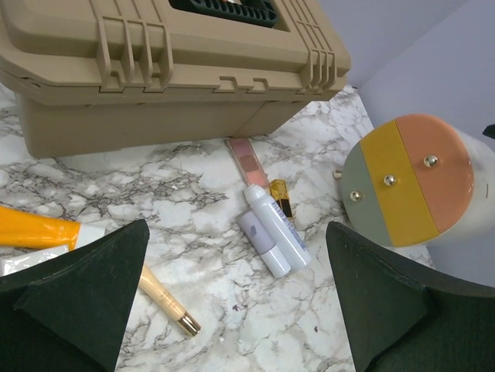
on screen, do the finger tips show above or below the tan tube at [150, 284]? The finger tips appear above the tan tube at [150, 284] in the shot.
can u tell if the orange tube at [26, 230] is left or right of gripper Confirmed: left.
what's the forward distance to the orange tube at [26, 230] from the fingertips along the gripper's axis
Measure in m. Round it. About 0.09 meters.
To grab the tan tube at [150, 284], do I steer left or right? Easy: left.
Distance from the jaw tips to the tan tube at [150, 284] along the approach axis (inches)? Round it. Estimated 3 inches.
